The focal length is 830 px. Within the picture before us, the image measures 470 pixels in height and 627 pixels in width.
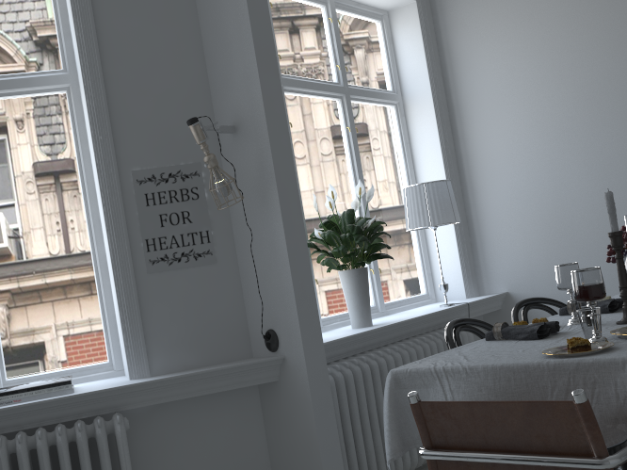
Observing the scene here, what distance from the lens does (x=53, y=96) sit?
392 cm

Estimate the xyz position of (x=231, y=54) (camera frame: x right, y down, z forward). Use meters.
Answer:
(-0.36, -0.79, 3.67)

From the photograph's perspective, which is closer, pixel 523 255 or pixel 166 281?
pixel 166 281

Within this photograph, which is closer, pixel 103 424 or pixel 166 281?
pixel 103 424

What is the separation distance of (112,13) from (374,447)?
2376 mm

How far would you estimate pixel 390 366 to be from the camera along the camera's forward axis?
4274mm

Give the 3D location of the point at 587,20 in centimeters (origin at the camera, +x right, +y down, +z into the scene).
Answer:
(175, -137, 549)

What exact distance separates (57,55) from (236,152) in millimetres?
1035

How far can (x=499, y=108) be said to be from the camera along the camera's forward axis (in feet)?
18.7

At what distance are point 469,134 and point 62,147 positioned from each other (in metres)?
2.93

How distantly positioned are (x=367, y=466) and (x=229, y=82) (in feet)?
6.22

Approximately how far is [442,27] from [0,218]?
3.37 m

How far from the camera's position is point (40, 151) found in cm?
388

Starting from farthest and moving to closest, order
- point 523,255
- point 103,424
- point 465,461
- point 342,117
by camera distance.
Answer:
1. point 523,255
2. point 342,117
3. point 103,424
4. point 465,461

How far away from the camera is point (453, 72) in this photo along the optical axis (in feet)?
19.0

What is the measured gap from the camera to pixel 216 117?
12.3 feet

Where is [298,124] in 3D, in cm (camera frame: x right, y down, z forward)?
(-9, -64, 485)

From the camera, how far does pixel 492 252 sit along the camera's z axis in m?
5.72

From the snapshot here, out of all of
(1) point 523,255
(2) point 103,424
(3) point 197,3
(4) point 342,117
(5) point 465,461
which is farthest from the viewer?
(1) point 523,255

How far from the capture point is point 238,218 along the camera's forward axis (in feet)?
12.2

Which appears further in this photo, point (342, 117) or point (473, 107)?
point (473, 107)

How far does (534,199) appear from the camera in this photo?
18.4 ft

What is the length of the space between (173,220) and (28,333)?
2.87 feet
